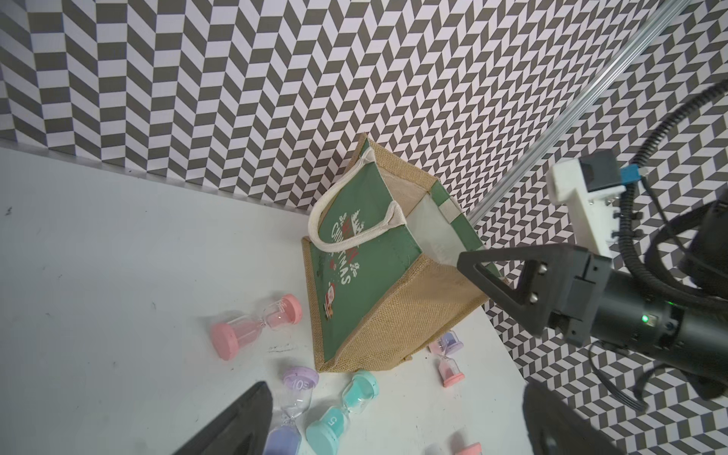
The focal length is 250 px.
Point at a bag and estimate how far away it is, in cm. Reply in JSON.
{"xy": [390, 231], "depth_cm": 29.5}
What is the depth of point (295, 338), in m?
0.38
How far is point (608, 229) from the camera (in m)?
0.20
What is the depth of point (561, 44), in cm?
54.3
